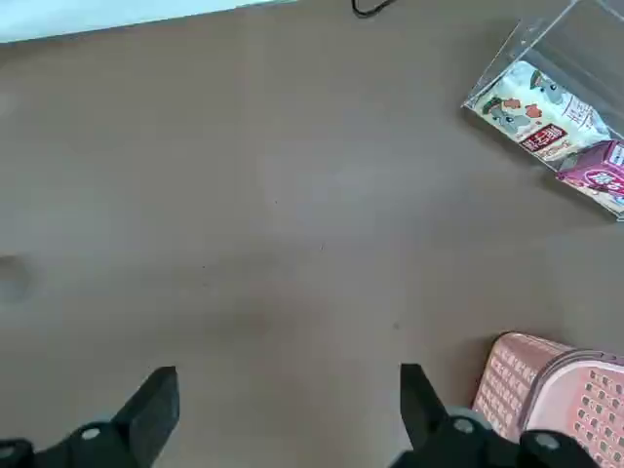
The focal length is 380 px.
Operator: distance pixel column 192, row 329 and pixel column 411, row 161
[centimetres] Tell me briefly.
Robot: The Euclidean distance from pixel column 192, row 329 to pixel column 411, row 161 measures 44.0 centimetres.
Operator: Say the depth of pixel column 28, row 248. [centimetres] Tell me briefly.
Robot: The camera is separated from pixel column 28, row 248 by 59.9 centimetres.
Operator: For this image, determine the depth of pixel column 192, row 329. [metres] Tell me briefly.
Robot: From where the picture was taken, pixel column 192, row 329 is about 0.607 metres away.
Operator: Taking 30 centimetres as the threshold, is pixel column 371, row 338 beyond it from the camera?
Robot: yes
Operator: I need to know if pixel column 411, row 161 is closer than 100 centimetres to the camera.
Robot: yes
